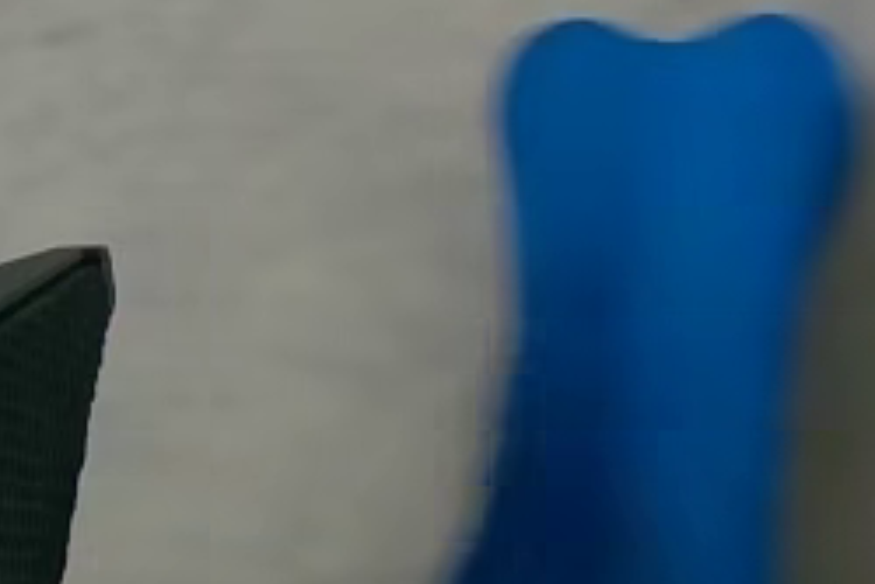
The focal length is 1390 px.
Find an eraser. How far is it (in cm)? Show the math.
Location: (642, 396)
Opposite edges: (506, 382), (790, 422)
Size in the image = √((790 - 506)² + (422 - 382)²) = 287 px
Real size ≈ 2.9 cm
Depth = focal length × real size / size in the image = 1390 × 2.9 / 287 = 14.0 cm
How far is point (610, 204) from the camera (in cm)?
14.5
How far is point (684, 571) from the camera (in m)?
0.127
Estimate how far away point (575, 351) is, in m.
0.141
